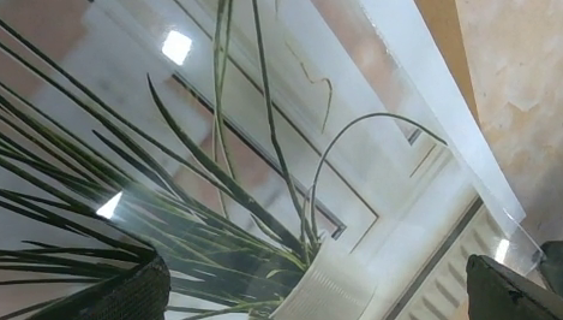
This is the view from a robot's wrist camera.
How far from the camera would you say pixel (258,43) is?
Roughly 14.3cm
Give me the depth of pixel (336,89).
Roughly 16.4cm
How far is pixel (233,66) from where the picture was taken?
Roughly 14.2cm
